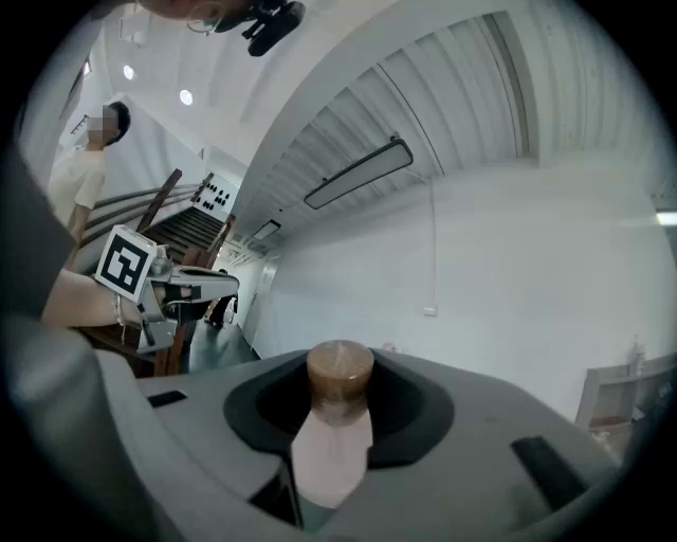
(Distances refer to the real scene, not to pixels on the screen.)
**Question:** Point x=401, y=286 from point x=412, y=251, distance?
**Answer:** It's about 0.3 m.

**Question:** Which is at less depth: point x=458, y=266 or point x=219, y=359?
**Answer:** It's point x=458, y=266.

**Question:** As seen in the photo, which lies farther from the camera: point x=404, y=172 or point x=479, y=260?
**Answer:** I think point x=404, y=172.

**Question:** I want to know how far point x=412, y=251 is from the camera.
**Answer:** Approximately 1.3 m.

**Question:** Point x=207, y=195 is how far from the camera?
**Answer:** Approximately 4.9 m.

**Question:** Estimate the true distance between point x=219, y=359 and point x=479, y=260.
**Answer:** Estimated: 4.1 m.

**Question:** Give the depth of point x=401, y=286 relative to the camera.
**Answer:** About 1.2 m.

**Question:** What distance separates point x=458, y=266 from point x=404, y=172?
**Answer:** approx 1.1 m

